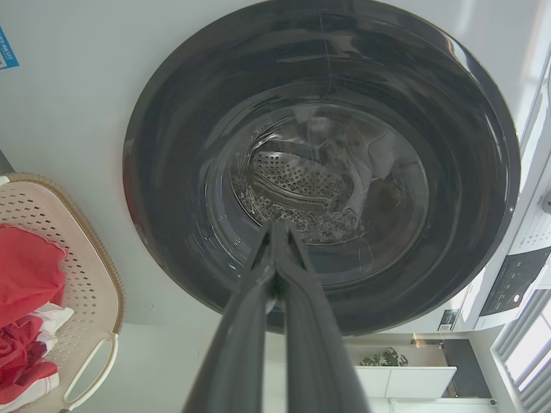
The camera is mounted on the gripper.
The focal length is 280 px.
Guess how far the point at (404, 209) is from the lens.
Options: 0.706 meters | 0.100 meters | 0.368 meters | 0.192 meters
0.368 meters
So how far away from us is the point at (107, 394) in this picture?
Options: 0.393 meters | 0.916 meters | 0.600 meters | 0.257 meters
0.600 meters
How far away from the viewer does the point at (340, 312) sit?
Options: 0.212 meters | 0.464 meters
0.464 meters
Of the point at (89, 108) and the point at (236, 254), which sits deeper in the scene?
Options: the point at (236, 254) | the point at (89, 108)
the point at (236, 254)
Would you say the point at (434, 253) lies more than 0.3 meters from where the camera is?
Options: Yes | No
Yes
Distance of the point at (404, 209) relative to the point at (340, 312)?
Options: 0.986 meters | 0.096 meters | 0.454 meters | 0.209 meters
0.209 meters
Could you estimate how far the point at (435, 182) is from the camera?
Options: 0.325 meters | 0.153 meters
0.325 meters
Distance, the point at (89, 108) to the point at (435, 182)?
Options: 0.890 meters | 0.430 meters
0.430 meters
